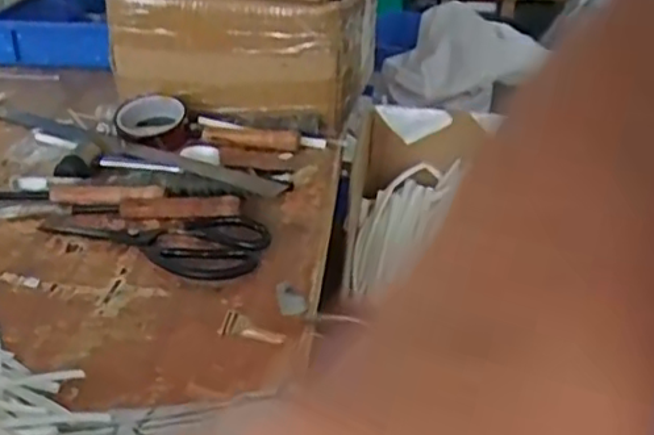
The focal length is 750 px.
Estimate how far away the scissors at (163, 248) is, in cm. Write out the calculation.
Opposite edges: (40, 229), (270, 235)
True size across the line of sight ≈ 23.4 cm
Size in pixels = √((270 − 40)² + (235 − 229)²) = 230 px
Distance from the camera = focal length × true size / size in pixels = 750 × 23.4 / 230 = 76.3 cm
